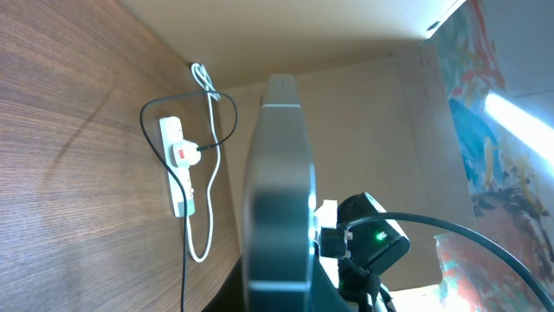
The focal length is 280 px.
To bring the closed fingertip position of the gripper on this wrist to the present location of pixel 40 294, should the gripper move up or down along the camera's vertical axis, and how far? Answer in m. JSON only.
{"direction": "down", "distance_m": 0.098}

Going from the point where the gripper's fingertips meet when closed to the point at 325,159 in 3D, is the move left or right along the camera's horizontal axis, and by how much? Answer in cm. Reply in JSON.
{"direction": "right", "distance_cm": 15.7}

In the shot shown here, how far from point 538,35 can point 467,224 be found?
2.313 m

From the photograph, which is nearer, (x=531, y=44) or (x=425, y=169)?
(x=425, y=169)

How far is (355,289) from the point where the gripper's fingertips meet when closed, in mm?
212

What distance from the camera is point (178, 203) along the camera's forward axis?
56.0 cm

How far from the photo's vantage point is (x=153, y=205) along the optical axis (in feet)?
1.587

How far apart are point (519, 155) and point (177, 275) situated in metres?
2.666

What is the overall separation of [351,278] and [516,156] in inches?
103.29

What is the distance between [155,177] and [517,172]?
2675 mm

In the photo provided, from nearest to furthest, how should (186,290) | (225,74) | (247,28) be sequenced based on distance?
(186,290) < (247,28) < (225,74)

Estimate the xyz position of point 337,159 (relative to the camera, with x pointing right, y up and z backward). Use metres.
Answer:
(0.196, -0.011, -0.933)

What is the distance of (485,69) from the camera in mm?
2265

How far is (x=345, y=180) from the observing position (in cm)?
92.8

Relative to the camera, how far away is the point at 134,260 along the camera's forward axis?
1.340 ft

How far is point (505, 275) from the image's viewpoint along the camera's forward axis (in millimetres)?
2115

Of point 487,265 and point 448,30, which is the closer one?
point 487,265

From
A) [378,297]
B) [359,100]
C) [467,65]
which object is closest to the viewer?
[378,297]

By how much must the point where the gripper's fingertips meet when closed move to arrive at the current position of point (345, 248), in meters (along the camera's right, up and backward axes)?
(0.051, -0.033, -0.110)

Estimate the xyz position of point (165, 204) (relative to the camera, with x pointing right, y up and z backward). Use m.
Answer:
(-0.210, -0.090, -0.524)

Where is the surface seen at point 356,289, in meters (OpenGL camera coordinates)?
(0.075, -0.128, -0.269)

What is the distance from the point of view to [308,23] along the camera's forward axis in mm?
682

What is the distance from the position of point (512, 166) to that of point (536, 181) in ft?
0.669

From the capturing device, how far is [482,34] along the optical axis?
229.8 centimetres

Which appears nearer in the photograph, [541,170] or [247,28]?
[247,28]

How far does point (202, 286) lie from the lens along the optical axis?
62.0 cm

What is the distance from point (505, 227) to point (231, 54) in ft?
8.198
